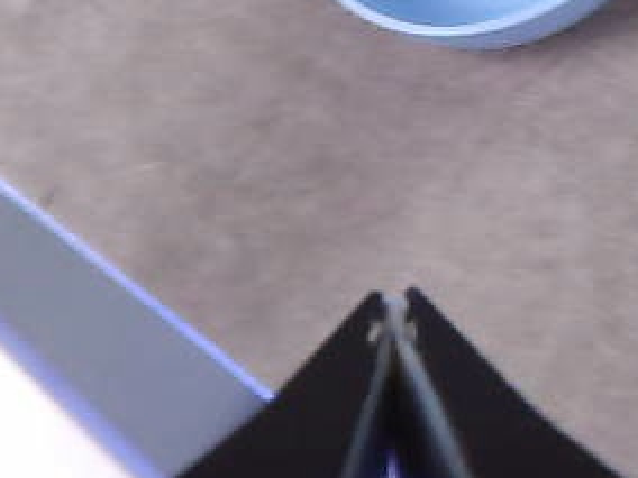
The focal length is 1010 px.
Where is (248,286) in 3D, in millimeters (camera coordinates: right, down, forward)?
(-26, 17, 386)

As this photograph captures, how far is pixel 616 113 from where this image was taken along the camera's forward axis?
0.34 metres

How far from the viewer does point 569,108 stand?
347 millimetres

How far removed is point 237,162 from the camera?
0.40 metres

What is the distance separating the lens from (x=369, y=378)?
0.11m

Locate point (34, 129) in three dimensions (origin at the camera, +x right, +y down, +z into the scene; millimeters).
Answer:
(-124, -49, 451)

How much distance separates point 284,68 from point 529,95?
10.3 centimetres

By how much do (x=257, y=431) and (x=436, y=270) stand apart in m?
0.26

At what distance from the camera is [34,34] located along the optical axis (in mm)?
467

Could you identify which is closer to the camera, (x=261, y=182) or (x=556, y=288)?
(x=556, y=288)

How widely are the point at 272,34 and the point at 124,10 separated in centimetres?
7.9

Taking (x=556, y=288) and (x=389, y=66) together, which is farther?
(x=389, y=66)

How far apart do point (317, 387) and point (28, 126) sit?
1.237ft

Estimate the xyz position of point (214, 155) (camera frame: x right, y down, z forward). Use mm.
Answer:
(-42, -33, 407)

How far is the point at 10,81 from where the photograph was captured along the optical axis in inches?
18.31

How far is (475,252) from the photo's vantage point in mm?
350

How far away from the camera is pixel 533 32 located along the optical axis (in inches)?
12.53

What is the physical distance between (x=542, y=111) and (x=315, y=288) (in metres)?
0.10

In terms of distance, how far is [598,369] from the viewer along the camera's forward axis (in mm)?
322

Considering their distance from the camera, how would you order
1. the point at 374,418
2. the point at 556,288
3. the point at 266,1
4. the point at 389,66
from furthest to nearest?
the point at 266,1 > the point at 389,66 > the point at 556,288 > the point at 374,418

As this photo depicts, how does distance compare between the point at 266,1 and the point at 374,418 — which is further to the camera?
the point at 266,1

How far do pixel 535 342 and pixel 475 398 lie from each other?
239 millimetres

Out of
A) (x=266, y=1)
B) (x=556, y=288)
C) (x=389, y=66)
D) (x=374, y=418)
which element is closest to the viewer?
(x=374, y=418)
